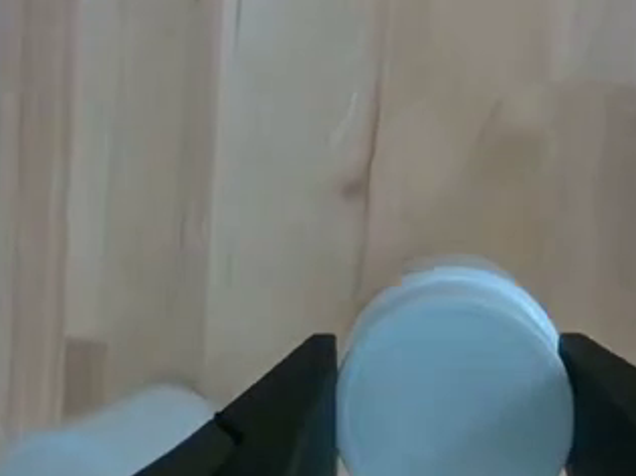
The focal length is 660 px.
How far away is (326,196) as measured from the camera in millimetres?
182

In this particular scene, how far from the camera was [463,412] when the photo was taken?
89 mm

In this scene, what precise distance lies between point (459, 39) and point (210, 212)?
8.3cm

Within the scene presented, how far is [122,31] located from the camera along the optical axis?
0.20 metres

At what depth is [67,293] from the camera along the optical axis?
0.663ft

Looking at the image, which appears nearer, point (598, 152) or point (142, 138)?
point (598, 152)

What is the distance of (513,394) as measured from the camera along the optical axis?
8.8 cm

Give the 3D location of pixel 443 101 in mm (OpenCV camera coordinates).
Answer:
(34, -36, 174)

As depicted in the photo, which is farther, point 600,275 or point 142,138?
point 142,138

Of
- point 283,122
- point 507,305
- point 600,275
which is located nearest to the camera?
point 507,305

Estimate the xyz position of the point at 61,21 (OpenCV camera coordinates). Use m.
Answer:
(-0.073, -0.062, 0.202)

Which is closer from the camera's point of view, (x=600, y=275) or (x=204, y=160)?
(x=600, y=275)

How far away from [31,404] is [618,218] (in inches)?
6.99

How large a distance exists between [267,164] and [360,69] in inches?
1.43

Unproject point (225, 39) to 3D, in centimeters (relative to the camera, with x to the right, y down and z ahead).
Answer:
(-2.5, -5.5, 18.9)

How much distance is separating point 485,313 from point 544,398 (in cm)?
1.5

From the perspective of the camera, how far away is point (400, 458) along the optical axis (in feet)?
0.29

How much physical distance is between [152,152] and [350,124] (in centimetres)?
5.8

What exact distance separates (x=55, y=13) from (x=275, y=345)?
0.379 ft

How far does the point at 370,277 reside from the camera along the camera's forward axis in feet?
0.59

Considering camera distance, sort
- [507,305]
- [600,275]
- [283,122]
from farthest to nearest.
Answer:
[283,122], [600,275], [507,305]

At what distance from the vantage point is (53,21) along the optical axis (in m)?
0.20

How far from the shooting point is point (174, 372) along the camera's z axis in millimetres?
194
